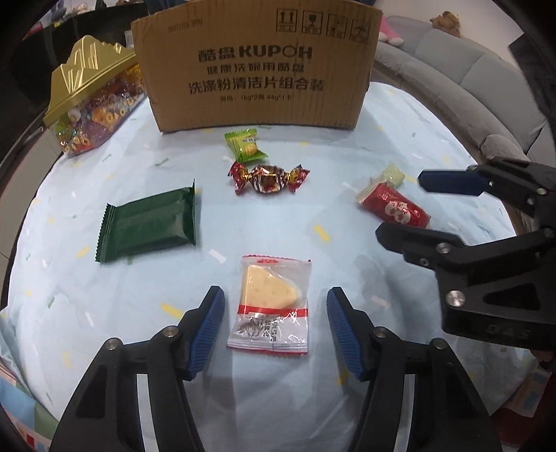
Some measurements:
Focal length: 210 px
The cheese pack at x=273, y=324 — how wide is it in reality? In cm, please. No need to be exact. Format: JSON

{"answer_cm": 4}

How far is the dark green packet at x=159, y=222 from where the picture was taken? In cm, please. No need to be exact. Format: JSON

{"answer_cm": 14}

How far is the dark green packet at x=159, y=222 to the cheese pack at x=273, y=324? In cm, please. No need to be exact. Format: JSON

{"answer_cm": 10}

